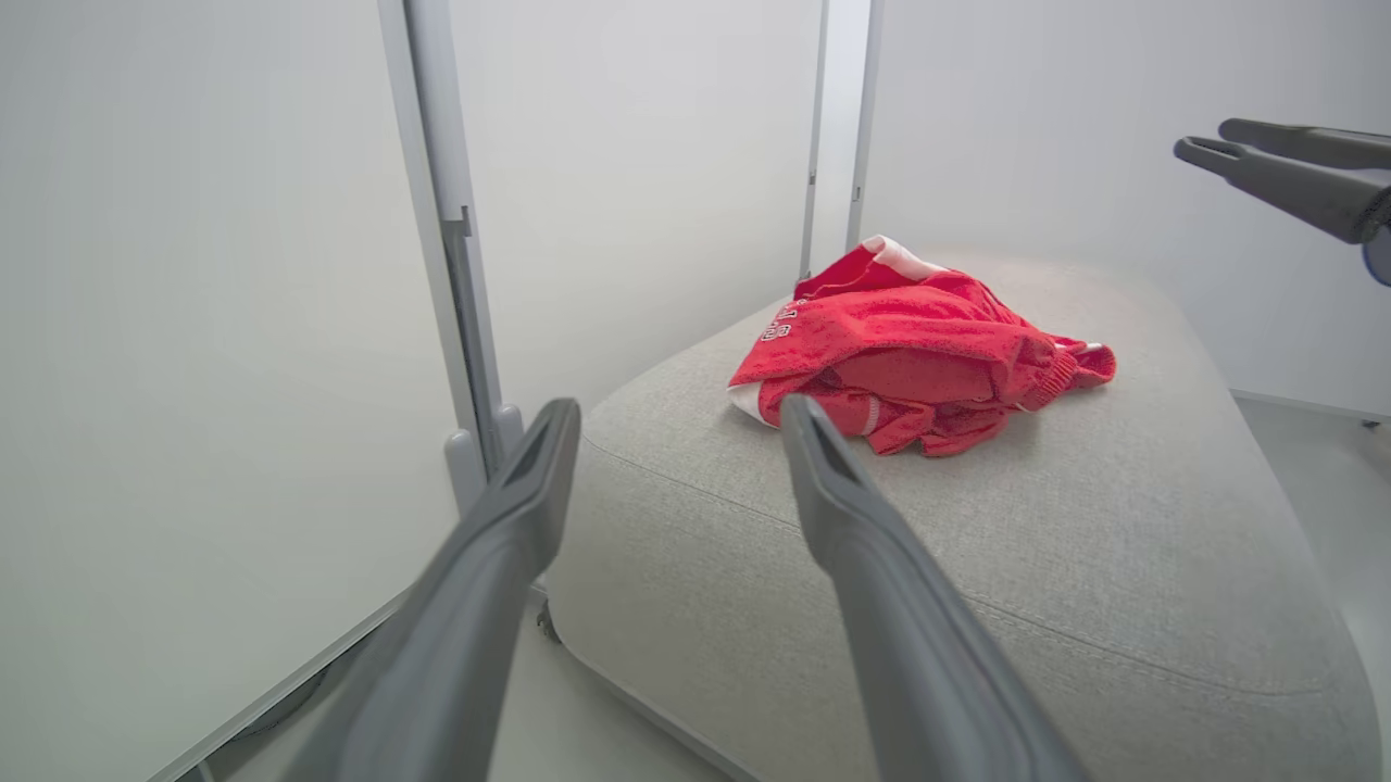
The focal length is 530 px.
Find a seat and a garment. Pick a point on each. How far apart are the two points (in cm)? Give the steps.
Seat: pixel (1108, 530), depth: about 30.5 cm
Garment: pixel (895, 340), depth: about 33.3 cm
Offset across the image: about 16.3 cm
Depth offset = 33.3 - 30.5 = 2.8 cm
Straight-line distance = sqrt(offset across the image^2 + depth offset^2) = sqrt(16.3^2 + 2.8^2) = 16.5 cm
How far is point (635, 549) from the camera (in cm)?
41.0
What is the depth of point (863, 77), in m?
1.390
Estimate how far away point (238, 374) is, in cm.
44.6
